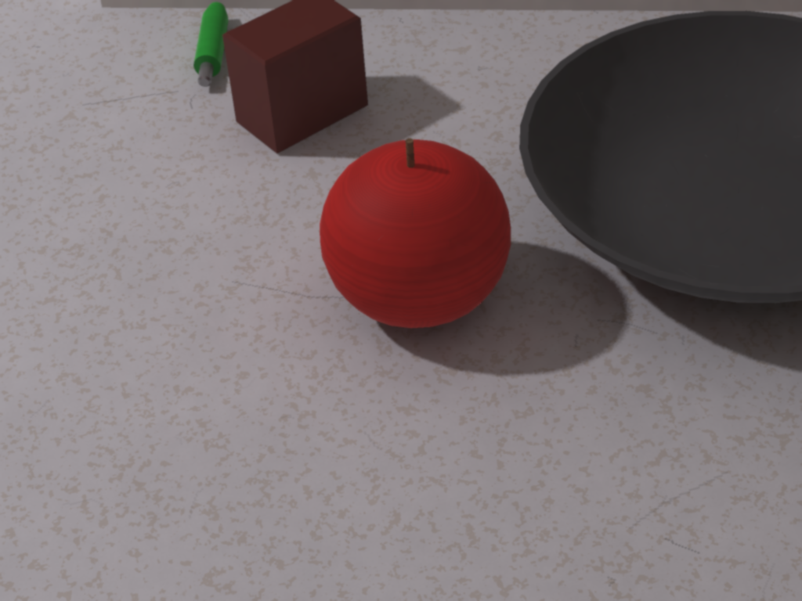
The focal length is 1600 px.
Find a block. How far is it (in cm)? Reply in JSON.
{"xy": [296, 70], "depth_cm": 59.4}
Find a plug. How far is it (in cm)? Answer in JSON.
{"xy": [211, 43], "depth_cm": 64.9}
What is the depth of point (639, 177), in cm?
58.5
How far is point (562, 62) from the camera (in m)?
0.59
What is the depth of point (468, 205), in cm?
50.6
